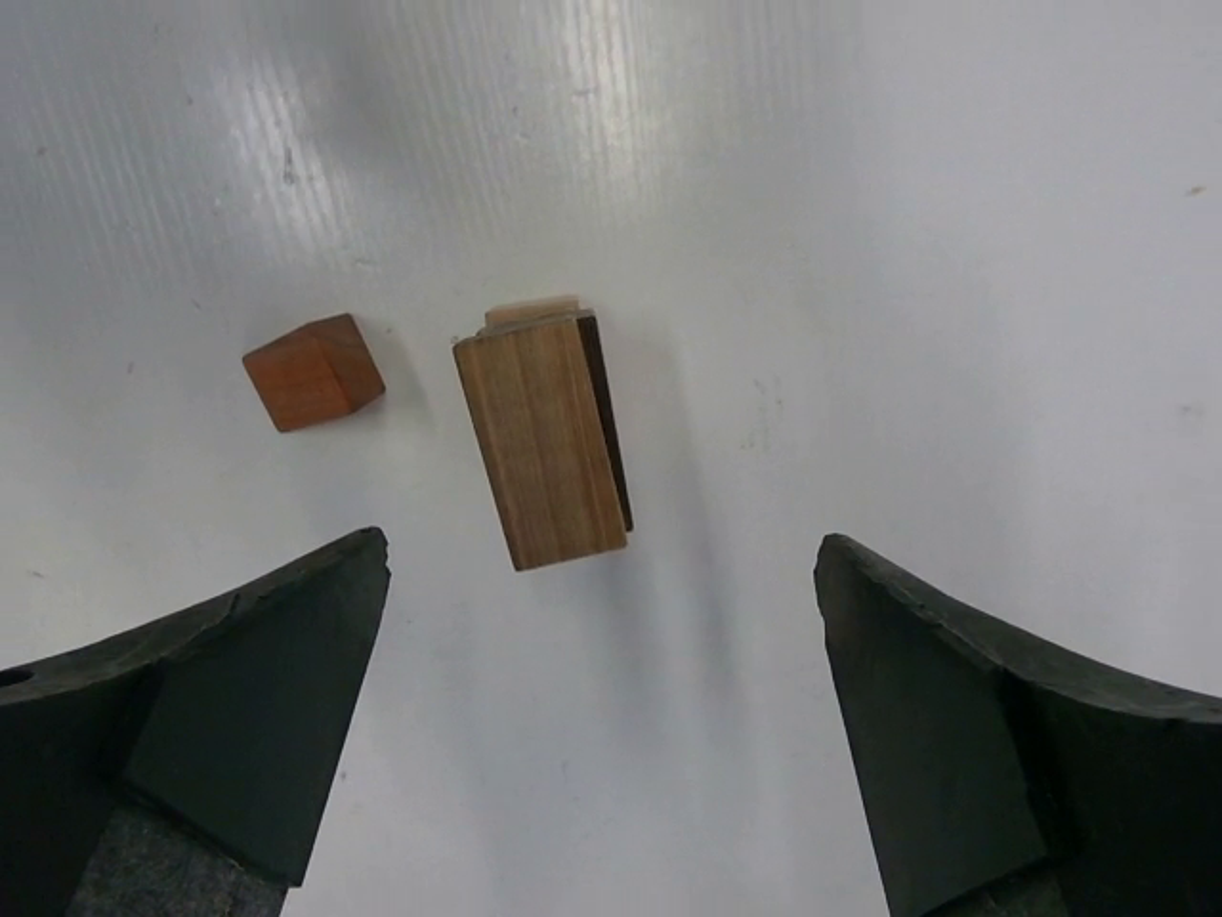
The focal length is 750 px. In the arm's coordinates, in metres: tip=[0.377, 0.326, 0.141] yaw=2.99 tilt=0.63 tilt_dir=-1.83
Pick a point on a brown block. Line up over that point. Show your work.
Brown block: pixel (316, 373)
Where the gripper would land: (594, 489)
Error right in the picture ≈ -0.083 m
Error up in the picture ≈ 0.023 m
Picture right, in the arm's axes = (cos(yaw), sin(yaw)) = (cos(2.99), sin(2.99)) = (-0.989, 0.151)
Picture up, in the arm's axes = (-sin(yaw), cos(yaw)) = (-0.151, -0.989)
Move = error right × picture right + error up × picture up = -0.083 × (-0.989, 0.151) + 0.023 × (-0.151, -0.989) = (0.079, -0.035) m
New position = tip + move = (0.377, 0.326) + (0.079, -0.035) = (0.456, 0.291) m
Distance to move = √(0.079² + (-0.035)²) = 0.086 m
Lined up before moving (within 0.02 m)? 0.086 ≥ 0.02, so no
